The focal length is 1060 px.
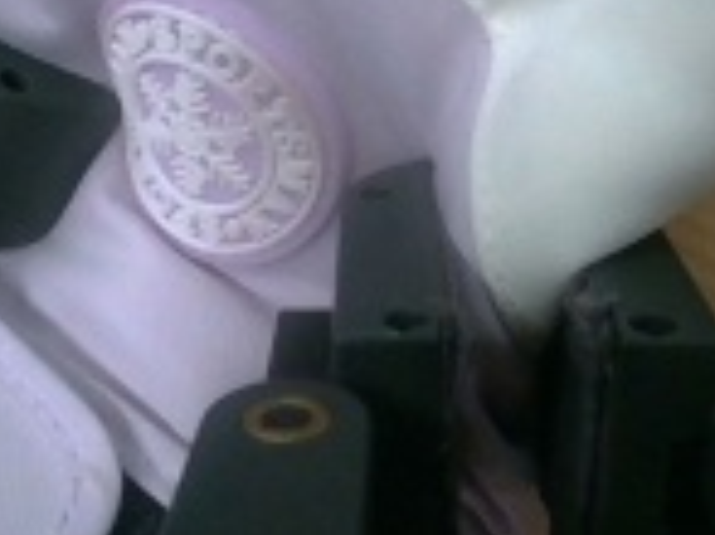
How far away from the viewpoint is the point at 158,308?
9.6 centimetres

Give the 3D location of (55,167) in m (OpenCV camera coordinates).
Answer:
(-0.027, -0.009, 0.094)

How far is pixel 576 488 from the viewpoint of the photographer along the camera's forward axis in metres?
0.08

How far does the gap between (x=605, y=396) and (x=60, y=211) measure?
52mm

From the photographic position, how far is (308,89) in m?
0.09

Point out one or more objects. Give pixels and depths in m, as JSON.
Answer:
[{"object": "glove", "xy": [518, 187], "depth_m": 0.086}, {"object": "round embossed badge", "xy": [211, 128], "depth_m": 0.093}]

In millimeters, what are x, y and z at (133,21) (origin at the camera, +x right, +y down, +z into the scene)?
(-19, -21, 90)

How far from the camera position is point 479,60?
3.31 inches

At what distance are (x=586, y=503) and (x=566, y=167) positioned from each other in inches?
1.04

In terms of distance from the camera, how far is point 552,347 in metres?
0.09

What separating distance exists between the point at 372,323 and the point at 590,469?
2.0cm

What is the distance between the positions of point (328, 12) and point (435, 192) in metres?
0.02

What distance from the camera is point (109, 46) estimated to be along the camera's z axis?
9.2cm

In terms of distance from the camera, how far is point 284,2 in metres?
0.09

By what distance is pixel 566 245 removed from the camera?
88 millimetres
